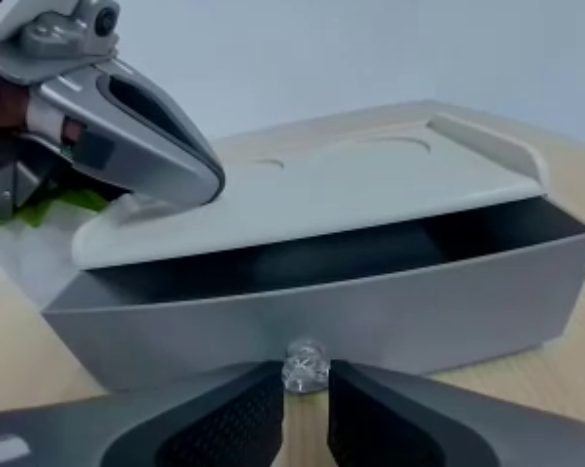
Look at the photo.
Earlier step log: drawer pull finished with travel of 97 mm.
<question>For the grey drawer at [359, 297] and the point at [411, 387], whose distance to the camera is larger?</question>
<answer>The more distant is the grey drawer at [359, 297].</answer>
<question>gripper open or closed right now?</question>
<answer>Partly open, fingers around the knob.</answer>
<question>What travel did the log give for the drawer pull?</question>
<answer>97 mm</answer>
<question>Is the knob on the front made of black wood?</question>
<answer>No, it's clear and faceted.</answer>
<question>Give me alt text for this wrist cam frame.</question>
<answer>A gripper at the clear knob of an open grey drawer with a white top, on a light wooden table.</answer>
